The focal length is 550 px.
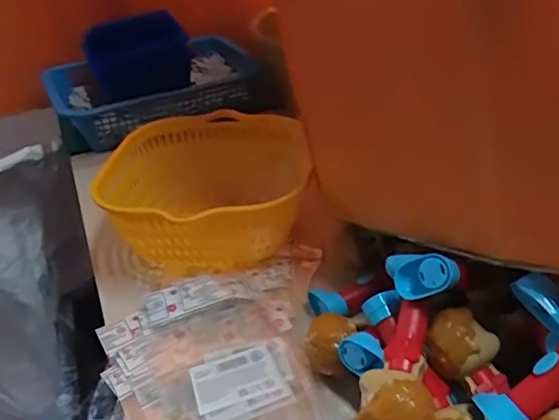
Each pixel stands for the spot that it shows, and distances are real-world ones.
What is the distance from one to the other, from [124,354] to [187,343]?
4.9cm

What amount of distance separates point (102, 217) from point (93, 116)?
0.15 m

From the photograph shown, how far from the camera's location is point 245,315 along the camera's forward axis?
0.44 m

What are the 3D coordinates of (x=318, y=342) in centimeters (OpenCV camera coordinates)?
(2.7, 9.3, 38.4)

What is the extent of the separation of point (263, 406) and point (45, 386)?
0.79m

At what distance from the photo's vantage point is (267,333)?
42.4 cm

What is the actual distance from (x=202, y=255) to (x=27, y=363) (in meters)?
0.68

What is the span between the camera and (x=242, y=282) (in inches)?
18.11

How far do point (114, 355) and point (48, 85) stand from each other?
0.52 metres

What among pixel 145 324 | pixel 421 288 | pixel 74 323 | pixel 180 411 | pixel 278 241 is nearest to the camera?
pixel 421 288

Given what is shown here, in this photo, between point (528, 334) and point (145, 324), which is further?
point (145, 324)

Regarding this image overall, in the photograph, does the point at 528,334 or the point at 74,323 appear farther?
the point at 74,323

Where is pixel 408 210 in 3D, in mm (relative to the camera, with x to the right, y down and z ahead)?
(127, 0, 540)

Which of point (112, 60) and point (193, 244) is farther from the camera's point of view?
point (112, 60)

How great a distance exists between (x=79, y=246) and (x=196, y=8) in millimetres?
541

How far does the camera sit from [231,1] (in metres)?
1.19

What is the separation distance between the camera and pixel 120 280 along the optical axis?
49.9 centimetres

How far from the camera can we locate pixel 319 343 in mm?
384

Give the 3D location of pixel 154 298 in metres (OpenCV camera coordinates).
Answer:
(-0.102, 0.072, 0.445)

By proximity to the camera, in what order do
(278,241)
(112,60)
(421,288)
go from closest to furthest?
(421,288) → (278,241) → (112,60)

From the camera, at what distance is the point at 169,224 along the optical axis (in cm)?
43.9

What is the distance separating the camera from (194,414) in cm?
37.2

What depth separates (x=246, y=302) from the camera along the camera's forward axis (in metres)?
0.45
